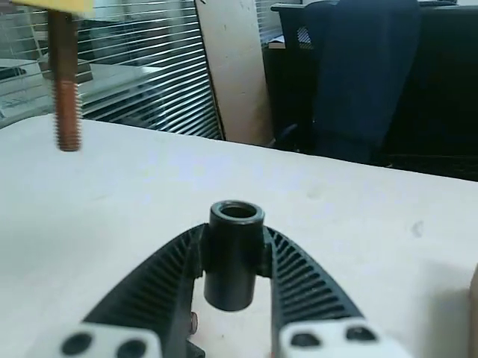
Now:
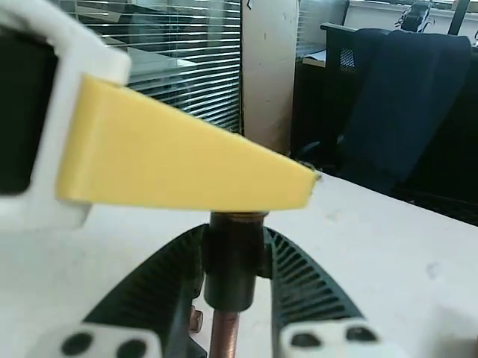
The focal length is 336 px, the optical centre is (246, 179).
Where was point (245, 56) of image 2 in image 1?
[209, 51]
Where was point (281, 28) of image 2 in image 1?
[240, 17]
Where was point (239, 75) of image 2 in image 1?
[207, 72]
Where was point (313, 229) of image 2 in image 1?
[295, 210]
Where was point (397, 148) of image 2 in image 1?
[367, 115]
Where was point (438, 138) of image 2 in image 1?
[406, 98]
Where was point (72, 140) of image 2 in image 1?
out of view
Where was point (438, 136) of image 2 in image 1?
[407, 95]
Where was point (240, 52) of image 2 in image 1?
[203, 48]
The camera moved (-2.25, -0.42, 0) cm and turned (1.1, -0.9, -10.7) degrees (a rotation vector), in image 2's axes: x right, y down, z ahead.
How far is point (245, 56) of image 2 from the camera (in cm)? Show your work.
In image 1: (209, 51)
Lens distortion: small
Corrected for the turn = (209, 51) rotated by (-1.1, 0.9, 10.7) degrees = (238, 54)
Shift in x = 238 − 245 = -7 px, too small to triangulate
Estimated depth ≈ 112.1 cm
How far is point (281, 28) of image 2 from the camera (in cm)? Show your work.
In image 1: (240, 17)
Lens distortion: small
Corrected for the turn = (240, 17) rotated by (-1.1, 0.9, 10.7) degrees = (275, 27)
Shift in x = 275 − 281 = -6 px, too small to triangulate
Estimated depth ≈ 126.8 cm
